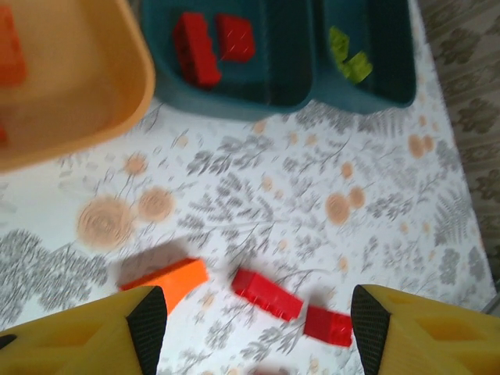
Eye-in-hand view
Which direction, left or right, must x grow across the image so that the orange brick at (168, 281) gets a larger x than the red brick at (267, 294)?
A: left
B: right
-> A: left
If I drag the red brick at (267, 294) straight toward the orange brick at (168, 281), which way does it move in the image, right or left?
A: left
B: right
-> A: left
